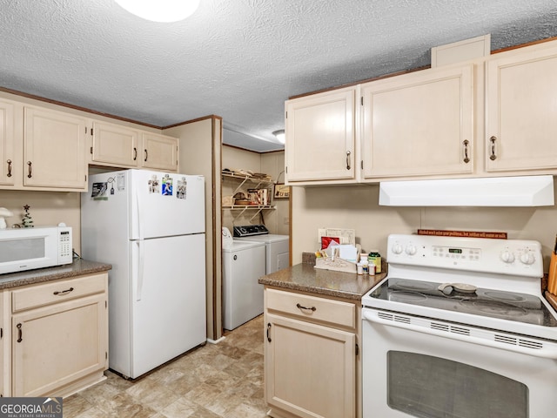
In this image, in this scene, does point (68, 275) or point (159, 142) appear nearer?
point (68, 275)

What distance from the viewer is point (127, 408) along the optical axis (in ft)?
6.73

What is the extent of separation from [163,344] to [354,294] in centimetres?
180

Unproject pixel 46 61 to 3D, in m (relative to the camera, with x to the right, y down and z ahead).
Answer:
(-1.43, -0.91, 1.89)

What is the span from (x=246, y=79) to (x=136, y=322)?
200 cm

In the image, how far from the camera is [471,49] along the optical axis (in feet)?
5.38

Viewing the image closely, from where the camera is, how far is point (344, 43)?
1717 millimetres

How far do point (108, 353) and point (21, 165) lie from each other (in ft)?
5.13

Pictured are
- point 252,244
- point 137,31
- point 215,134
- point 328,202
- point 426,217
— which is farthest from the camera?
point 252,244

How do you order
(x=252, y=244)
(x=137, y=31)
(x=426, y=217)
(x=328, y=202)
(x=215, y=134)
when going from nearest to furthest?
(x=137, y=31), (x=426, y=217), (x=328, y=202), (x=215, y=134), (x=252, y=244)

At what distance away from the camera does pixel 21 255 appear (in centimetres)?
210

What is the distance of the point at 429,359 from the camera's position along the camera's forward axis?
145 cm

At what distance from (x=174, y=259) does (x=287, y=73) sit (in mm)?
1752

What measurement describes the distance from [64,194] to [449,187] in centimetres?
294

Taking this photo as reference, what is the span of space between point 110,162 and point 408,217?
2461 millimetres

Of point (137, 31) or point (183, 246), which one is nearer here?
point (137, 31)

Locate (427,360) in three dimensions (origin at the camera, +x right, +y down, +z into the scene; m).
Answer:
(0.71, 0.72, 1.46)

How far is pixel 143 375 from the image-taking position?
2.43m

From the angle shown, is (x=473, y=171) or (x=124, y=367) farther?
(x=124, y=367)

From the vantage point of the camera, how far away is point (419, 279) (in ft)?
6.19

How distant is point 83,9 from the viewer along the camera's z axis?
1.40m

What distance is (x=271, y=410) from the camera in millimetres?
1967

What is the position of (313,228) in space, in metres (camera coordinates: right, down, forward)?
(0.28, 0.16, 2.45)
